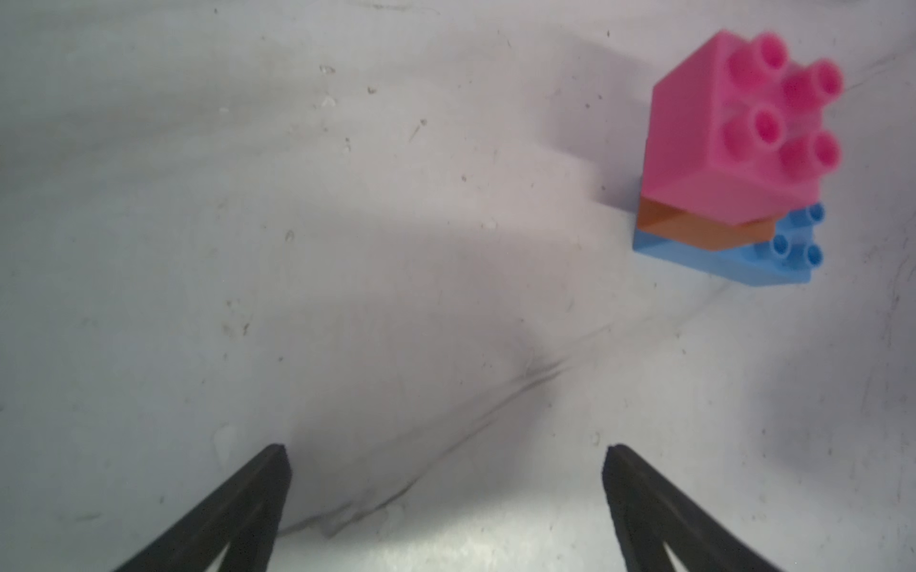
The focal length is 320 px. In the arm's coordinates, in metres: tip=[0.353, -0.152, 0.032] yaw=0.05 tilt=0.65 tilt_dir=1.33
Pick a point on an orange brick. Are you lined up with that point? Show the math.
Orange brick: at (663, 221)
Going straight down, the gripper lands at: (443, 448)
Error right in the picture ≈ 0.065 m
Error up in the picture ≈ 0.069 m
Picture right, in the arm's axes = (cos(yaw), sin(yaw)) = (cos(0.05), sin(0.05)) = (0.999, 0.050)
Picture up, in the arm's axes = (-sin(yaw), cos(yaw)) = (-0.050, 0.999)
Move = error right * picture right + error up * picture up = 0.065 * (0.999, 0.050) + 0.069 * (-0.050, 0.999) = (0.061, 0.072) m
Target = tip + move = (0.353, -0.152) + (0.061, 0.072) = (0.414, -0.080) m
Length of the move = sqrt(0.061^2 + 0.072^2) = 0.094 m
Lined up (within 0.02 m)? 0.094 >= 0.02, so no
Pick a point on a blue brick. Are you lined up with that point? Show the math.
Blue brick: at (780, 260)
Going straight down, the gripper lands at: (443, 448)
Error right in the picture ≈ 0.124 m
Error up in the picture ≈ 0.061 m
Picture right, in the arm's axes = (cos(yaw), sin(yaw)) = (cos(0.05), sin(0.05)) = (0.999, 0.050)
Picture up, in the arm's axes = (-sin(yaw), cos(yaw)) = (-0.050, 0.999)
Move = error right * picture right + error up * picture up = 0.124 * (0.999, 0.050) + 0.061 * (-0.050, 0.999) = (0.121, 0.067) m
Target = tip + move = (0.353, -0.152) + (0.121, 0.067) = (0.474, -0.085) m
Length of the move = sqrt(0.121^2 + 0.067^2) = 0.138 m
Lined up (within 0.02 m)? 0.138 >= 0.02, so no
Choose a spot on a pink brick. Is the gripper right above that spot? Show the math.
Pink brick: at (742, 151)
Going straight down, the gripper lands at: (443, 448)
Error right in the picture ≈ 0.054 m
Error up in the picture ≈ 0.071 m
Picture right, in the arm's axes = (cos(yaw), sin(yaw)) = (cos(0.05), sin(0.05)) = (0.999, 0.050)
Picture up, in the arm's axes = (-sin(yaw), cos(yaw)) = (-0.050, 0.999)
Move = error right * picture right + error up * picture up = 0.054 * (0.999, 0.050) + 0.071 * (-0.050, 0.999) = (0.050, 0.074) m
Target = tip + move = (0.353, -0.152) + (0.050, 0.074) = (0.403, -0.078) m
Length of the move = sqrt(0.050^2 + 0.074^2) = 0.089 m
Lined up (within 0.02 m)? 0.089 >= 0.02, so no
